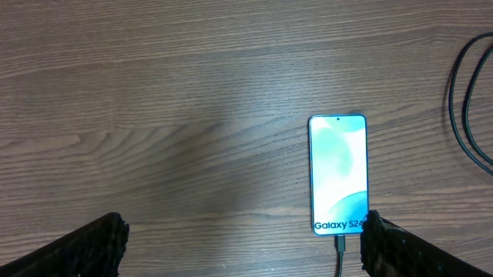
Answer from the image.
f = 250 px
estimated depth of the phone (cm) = 32.5
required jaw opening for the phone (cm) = 7.6
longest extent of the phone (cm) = 15.7
